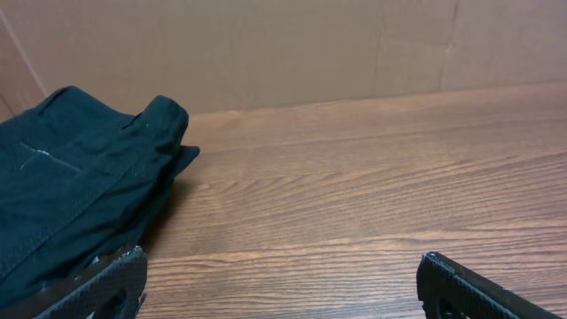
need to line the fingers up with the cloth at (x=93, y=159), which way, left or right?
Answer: left
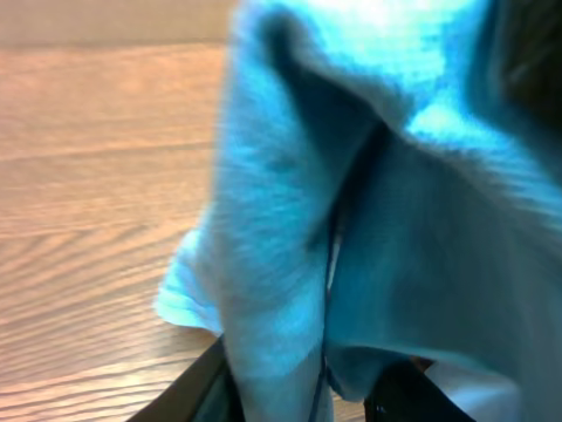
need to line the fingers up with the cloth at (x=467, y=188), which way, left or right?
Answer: right
